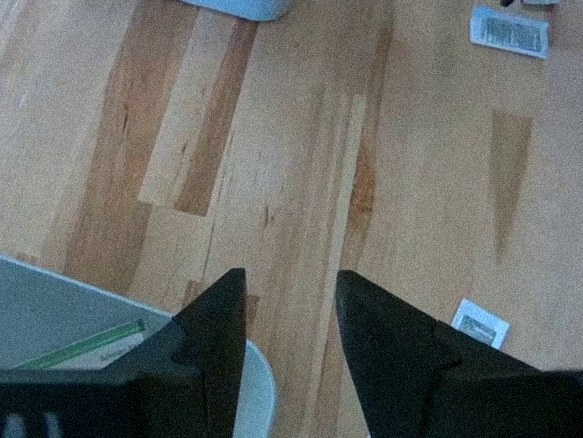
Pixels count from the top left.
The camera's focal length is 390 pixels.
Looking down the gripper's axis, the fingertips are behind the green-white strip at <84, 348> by 82 millimetres.
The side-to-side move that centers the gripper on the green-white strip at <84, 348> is 108 millimetres left.
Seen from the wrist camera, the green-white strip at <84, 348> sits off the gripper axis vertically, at 83 millimetres down.
